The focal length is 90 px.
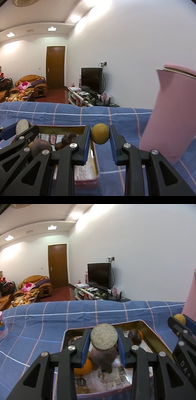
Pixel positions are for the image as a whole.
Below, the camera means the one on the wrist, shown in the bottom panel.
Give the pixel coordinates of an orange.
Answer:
[84,367]

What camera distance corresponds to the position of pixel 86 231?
2060mm

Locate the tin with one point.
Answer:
(155, 333)

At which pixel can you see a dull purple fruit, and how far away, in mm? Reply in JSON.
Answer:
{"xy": [104, 356], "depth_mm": 138}

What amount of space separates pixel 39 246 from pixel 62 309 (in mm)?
4364

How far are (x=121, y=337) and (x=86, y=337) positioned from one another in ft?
0.124

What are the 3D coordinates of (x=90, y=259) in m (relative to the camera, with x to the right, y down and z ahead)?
(-0.212, -1.091, 2.186)

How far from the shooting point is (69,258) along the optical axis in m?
3.806

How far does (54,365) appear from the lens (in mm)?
61

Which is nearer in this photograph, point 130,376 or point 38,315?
point 130,376

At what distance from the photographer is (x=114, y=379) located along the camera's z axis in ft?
0.402

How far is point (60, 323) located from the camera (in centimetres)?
25.7

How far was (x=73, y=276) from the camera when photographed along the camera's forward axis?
3599mm

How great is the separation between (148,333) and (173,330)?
0.365ft

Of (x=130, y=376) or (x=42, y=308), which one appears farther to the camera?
(x=42, y=308)

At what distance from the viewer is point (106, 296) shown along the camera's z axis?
141.6cm

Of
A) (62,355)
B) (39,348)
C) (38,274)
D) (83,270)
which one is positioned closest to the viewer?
(62,355)

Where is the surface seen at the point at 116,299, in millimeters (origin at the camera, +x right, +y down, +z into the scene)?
(253, -37, 1245)

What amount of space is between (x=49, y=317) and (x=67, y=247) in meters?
4.456

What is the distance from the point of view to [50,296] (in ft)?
9.716
